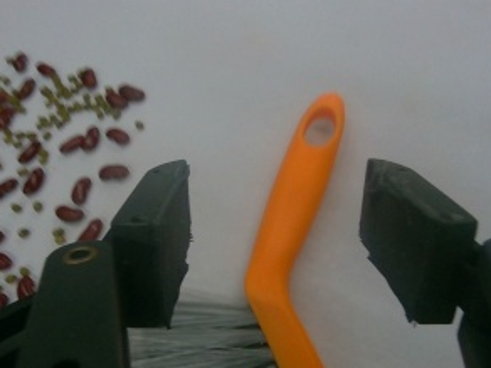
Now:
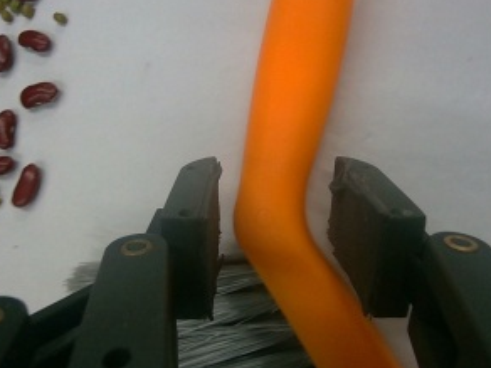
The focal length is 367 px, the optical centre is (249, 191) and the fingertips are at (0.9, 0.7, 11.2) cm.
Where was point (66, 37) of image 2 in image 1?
[141, 138]
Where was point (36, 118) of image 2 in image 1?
[107, 187]
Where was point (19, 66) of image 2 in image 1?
[101, 148]
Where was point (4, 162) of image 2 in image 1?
[76, 213]
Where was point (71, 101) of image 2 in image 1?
[136, 181]
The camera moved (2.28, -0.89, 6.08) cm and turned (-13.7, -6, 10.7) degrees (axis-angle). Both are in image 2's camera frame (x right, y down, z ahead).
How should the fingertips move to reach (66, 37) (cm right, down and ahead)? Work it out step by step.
In image 1: (141, 138)
Lens distortion: small
Without the rotation = (141, 138) rotated by (13.7, 6, -10.7) degrees = (160, 65)
Parallax in x = 160 − 66 = 94 px
Pixels from centre = 160 − 249 = -89 px
Depth = (focal length × move right − pixels from centre × move ahead) ÷ parallax = (367 × 2.28 − (-89) × 6.08) ÷ 94 = (836.76 − (-541.12)) ÷ 94 = 1377.88 ÷ 94 = 14.7 cm
Right of the camera = (x − centre x) × depth ÷ focal length = (66 − 249) × 14.7 ÷ 367 = -7.3 cm
Down from the camera = (y − centre y) × depth ÷ focal length = (37 − 191) × 14.7 ÷ 367 = -6.2 cm
Offset = (right, down, depth) − fingertips = (-7.3, -6.2, 14.7) − (0.9, 0.7, 11.2) = (-8.2, -6.9, 3.5) cm
Would closing now pinch that exact spot? no
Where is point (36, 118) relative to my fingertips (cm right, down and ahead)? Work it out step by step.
In image 1: (107, 187)
Lens distortion: small
Without the rotation = (107, 187) rotated by (13.7, 6, -10.7) degrees = (140, 123)
Parallax in x = 140 − 36 = 104 px
Pixels from centre = 140 − 249 = -109 px
Depth = (focal length × move right − pixels from centre × move ahead) ÷ parallax = (367 × 2.28 − (-109) × 6.08) ÷ 104 = (836.76 − (-662.72)) ÷ 104 = 1499.48 ÷ 104 = 14.4 cm
Right of the camera = (x − centre x) × depth ÷ focal length = (36 − 249) × 14.4 ÷ 367 = -8.4 cm
Down from the camera = (y − centre y) × depth ÷ focal length = (118 − 191) × 14.4 ÷ 367 = -2.9 cm
Offset = (right, down, depth) − fingertips = (-8.4, -2.9, 14.4) − (0.9, 0.7, 11.2) = (-9.3, -3.6, 3.2) cm
Would closing now pinch that exact spot? no
